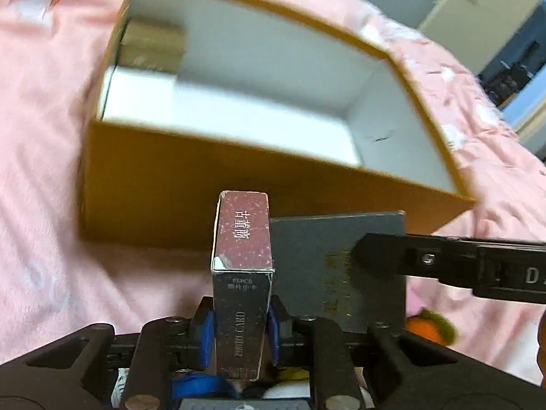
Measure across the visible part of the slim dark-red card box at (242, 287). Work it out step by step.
Physical size: about 2.1 cm
Opposite edges: (212, 289), (271, 286)
Size in the image = sqrt((271 - 212)^2 + (289 - 286)^2) = 59 px
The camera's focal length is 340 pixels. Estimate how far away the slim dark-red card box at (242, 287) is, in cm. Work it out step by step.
Depth = focal length * physical size / size in the image = 340 * 2.1 / 59 = 12.1 cm
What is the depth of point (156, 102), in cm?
27.3
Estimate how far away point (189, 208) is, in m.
0.199
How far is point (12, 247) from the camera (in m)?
0.148
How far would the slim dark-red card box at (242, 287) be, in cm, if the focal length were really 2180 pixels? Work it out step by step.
Depth = focal length * physical size / size in the image = 2180 * 2.1 / 59 = 77.6 cm
